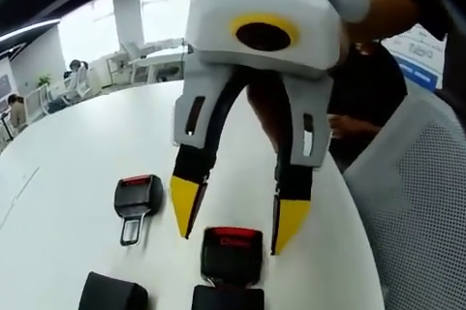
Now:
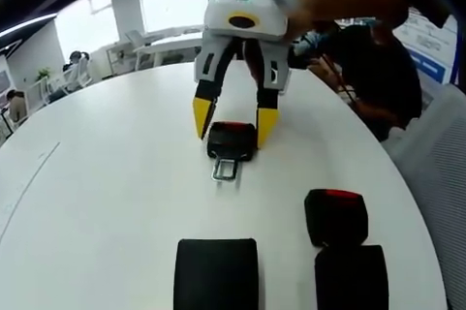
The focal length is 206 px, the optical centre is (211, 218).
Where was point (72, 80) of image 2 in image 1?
[71, 89]
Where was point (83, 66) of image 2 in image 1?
[83, 75]
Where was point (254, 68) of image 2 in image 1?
moved
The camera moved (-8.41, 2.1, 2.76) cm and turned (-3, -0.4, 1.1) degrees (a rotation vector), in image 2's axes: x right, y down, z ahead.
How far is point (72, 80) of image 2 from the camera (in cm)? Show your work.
Match in image 1: (71, 89)
Lens distortion: too large to triangulate
Depth ≈ 240.5 cm
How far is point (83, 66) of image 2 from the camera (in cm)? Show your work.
Match in image 1: (83, 75)
Lens distortion: too large to triangulate
Depth ≈ 238.4 cm
